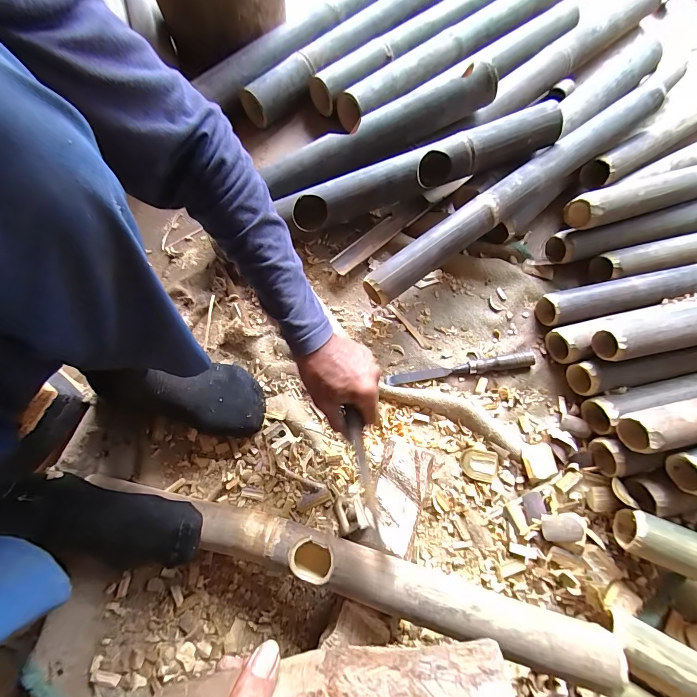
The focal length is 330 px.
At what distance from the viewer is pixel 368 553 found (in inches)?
15.85

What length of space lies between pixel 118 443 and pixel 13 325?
0.35m

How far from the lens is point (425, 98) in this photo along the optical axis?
1.887ft

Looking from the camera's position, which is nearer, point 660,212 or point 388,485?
point 388,485

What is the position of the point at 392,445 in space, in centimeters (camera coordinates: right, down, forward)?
(6.2, 13.6, 46.3)

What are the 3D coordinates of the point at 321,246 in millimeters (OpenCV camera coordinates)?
(-50, -191, 617)

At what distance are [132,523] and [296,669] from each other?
10.64 inches

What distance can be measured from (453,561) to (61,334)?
0.52 meters

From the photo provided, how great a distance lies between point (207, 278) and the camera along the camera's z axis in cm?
57.9

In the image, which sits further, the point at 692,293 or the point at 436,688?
the point at 692,293

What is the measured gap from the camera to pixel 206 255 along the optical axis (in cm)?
60.5

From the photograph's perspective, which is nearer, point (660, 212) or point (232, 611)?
point (232, 611)

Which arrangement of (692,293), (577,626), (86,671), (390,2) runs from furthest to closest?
(390,2) > (692,293) > (86,671) > (577,626)

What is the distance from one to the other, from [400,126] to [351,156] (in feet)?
0.32

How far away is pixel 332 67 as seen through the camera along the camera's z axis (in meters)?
0.63

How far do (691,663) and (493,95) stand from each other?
0.84 metres

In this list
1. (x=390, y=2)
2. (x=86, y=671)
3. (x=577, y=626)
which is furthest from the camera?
(x=390, y=2)

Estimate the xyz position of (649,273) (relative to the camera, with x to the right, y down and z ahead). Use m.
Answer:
(0.513, -0.128, 0.564)

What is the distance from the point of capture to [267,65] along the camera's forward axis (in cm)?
63.7

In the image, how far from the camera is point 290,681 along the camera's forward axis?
227 mm

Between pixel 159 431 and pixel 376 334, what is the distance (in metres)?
0.37

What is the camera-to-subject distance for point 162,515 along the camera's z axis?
394mm

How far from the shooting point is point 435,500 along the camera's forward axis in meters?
0.49
